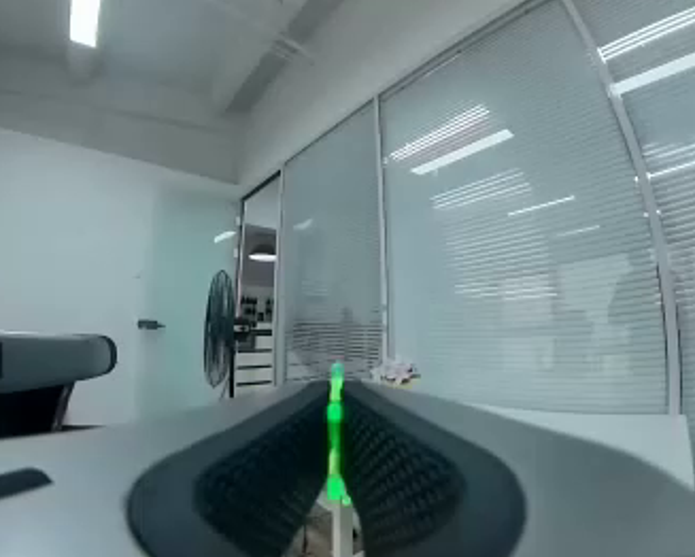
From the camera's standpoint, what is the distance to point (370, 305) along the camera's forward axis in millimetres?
1578

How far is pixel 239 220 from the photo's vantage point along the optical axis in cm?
307.4

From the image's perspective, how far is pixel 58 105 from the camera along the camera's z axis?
2.06m

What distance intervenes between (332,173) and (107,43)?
8.316 ft

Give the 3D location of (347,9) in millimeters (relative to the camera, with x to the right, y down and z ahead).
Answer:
(21, -1960, 1871)

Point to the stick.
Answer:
(334,443)

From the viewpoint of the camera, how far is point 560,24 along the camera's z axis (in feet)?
2.79

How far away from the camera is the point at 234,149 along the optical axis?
3.13 m

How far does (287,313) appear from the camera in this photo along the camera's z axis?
7.113 ft

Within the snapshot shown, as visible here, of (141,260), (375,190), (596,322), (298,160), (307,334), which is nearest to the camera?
(596,322)

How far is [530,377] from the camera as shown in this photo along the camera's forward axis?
0.99 metres

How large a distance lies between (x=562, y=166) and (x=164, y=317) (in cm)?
291.5

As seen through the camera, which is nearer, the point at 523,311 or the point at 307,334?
the point at 523,311

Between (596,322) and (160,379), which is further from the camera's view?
(160,379)

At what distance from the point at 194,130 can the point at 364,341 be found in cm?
277.0

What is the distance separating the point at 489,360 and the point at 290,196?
1.74 meters

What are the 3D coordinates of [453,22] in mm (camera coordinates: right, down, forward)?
(524, -1189, 1197)

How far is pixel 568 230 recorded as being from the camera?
90.5 cm
